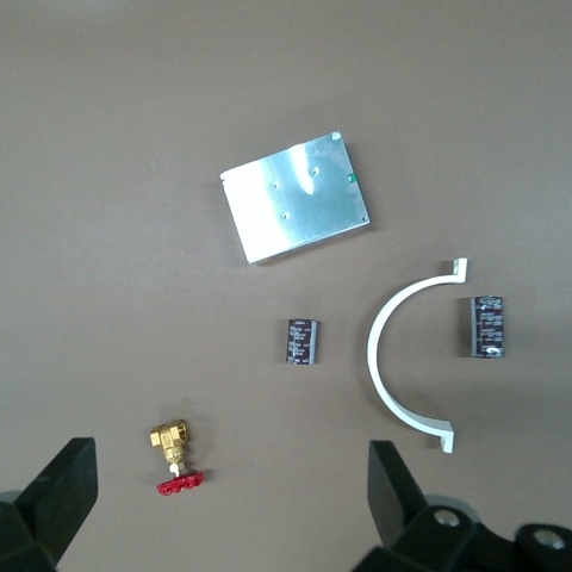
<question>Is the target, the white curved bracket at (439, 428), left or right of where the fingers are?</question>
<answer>Confirmed: right.</answer>
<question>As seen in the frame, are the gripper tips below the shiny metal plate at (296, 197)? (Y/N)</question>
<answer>Y.</answer>
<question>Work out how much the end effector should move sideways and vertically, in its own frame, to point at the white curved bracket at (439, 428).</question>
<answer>Move 19.3 centimetres right and 10.6 centimetres down.</answer>
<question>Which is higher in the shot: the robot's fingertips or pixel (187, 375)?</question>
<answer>Pixel (187, 375) is higher in the shot.</answer>
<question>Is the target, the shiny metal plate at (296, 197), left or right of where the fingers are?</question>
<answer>Confirmed: right.</answer>
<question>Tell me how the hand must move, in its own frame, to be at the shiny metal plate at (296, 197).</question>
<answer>Shift 4.5 centimetres right, 13.0 centimetres up and 32.0 centimetres forward.</answer>
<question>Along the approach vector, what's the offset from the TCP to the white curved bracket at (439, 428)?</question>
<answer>About 30.2 centimetres.</answer>
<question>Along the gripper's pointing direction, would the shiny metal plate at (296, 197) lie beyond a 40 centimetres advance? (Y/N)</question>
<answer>N</answer>
